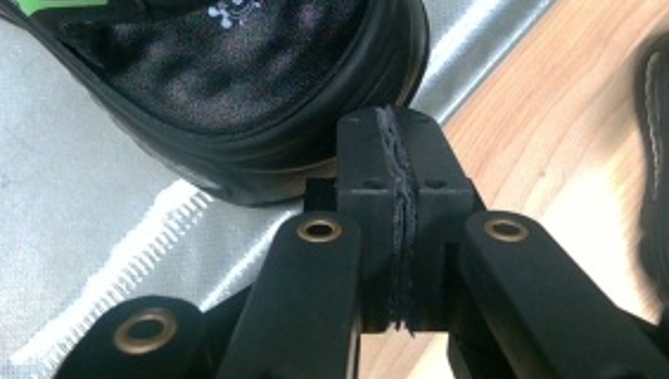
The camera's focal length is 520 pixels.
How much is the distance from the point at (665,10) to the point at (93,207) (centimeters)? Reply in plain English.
distance from the point at (665,10) to the point at (93,207) is roughly 37.4cm

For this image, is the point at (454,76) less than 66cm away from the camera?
yes

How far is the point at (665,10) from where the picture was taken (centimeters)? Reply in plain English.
The depth of the point at (665,10) is 30.2cm.

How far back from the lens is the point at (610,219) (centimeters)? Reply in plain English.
The point at (610,219) lies at roughly 29.8cm from the camera.

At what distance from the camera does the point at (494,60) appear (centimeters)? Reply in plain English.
The estimated depth of the point at (494,60) from the camera is 30.8cm.

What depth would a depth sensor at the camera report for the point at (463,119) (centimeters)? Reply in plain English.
The point at (463,119) lies at roughly 31.0cm from the camera.

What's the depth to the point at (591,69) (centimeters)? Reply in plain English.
Along the camera's viewing axis, the point at (591,69) is 30.4cm out.

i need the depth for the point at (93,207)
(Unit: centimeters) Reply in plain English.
The range from the camera to the point at (93,207) is 32.7cm.

